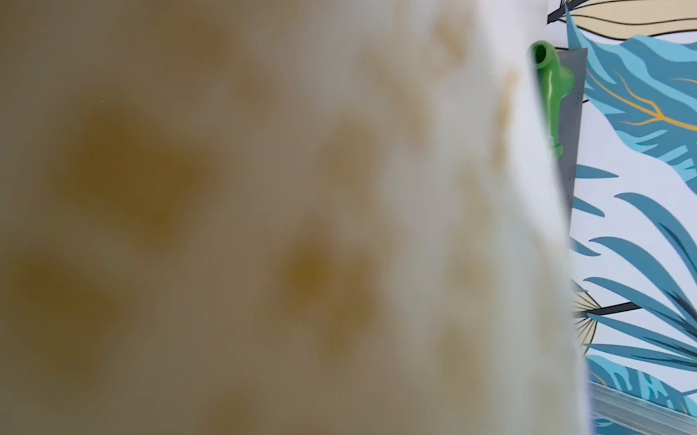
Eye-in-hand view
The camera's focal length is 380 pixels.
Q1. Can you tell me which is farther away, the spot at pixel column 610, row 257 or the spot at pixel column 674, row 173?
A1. the spot at pixel column 610, row 257

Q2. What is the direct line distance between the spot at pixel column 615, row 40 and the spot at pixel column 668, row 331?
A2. 387 millimeters

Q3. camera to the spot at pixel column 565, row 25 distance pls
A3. 506 millimeters

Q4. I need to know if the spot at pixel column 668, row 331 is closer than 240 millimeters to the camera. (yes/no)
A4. no

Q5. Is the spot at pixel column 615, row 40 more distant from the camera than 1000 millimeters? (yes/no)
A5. no

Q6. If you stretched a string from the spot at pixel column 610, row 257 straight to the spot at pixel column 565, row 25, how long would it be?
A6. 309 millimeters

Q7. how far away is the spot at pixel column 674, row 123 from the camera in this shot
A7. 462 millimeters

